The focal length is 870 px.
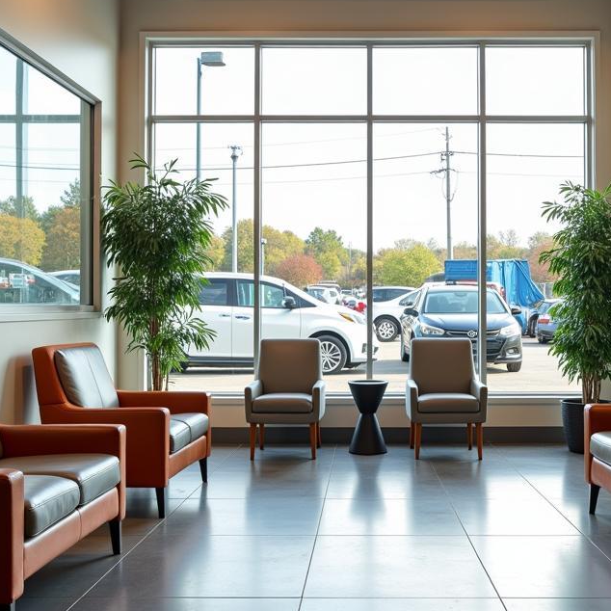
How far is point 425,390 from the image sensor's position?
7788mm

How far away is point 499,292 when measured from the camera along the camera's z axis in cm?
821

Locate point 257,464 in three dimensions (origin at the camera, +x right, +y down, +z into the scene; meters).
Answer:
(-0.38, 1.28, 7.06)

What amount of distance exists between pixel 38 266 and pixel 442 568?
3655 millimetres

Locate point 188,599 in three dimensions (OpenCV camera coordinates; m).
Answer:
(-0.50, 1.28, 3.82)

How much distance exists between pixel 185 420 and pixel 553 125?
15.1 feet

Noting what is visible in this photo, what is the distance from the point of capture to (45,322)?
6.31 meters

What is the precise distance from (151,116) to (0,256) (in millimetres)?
3084

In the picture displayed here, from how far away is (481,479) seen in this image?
635 centimetres

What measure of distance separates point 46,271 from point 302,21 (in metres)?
3.46

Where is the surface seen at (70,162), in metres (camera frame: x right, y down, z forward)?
(-1.86, -1.14, 7.04)

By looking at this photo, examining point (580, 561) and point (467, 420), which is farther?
point (467, 420)

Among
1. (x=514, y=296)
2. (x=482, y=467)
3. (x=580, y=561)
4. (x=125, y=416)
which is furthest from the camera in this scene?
(x=514, y=296)

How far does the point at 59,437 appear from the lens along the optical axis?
15.2ft

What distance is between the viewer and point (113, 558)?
4.52 m

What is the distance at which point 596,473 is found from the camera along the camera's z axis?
5187mm

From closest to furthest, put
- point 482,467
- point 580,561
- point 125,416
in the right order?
1. point 580,561
2. point 125,416
3. point 482,467

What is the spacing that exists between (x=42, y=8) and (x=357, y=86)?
3.10 metres

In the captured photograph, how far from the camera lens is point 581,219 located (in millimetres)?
7468

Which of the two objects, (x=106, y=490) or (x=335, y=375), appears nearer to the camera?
(x=106, y=490)

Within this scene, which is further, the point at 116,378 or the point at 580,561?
the point at 116,378

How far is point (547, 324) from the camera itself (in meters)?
8.09

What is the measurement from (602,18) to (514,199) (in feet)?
6.15
